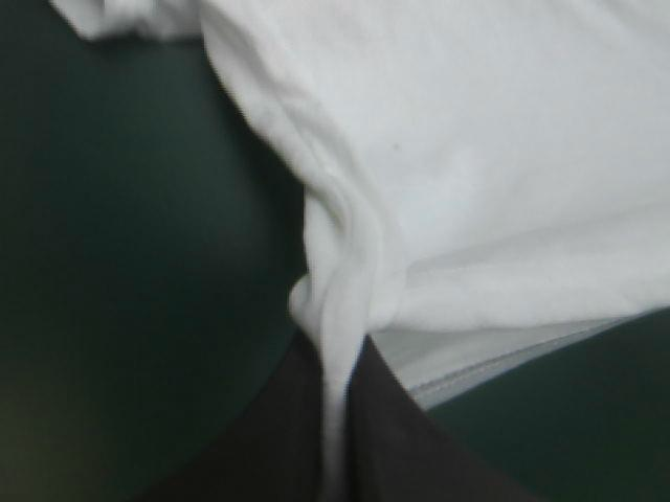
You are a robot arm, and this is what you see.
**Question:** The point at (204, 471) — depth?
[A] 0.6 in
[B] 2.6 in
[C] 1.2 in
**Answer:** [B]

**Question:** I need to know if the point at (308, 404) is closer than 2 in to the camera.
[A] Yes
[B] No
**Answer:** [B]

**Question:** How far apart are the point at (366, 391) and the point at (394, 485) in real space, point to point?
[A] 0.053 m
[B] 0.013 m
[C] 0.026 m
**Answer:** [C]

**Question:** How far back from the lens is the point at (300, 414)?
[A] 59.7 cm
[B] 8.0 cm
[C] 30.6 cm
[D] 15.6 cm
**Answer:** [B]

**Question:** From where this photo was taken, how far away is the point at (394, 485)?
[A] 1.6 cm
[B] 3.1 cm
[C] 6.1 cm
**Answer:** [C]

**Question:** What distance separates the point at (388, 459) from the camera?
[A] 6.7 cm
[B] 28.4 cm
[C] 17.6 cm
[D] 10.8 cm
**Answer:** [A]

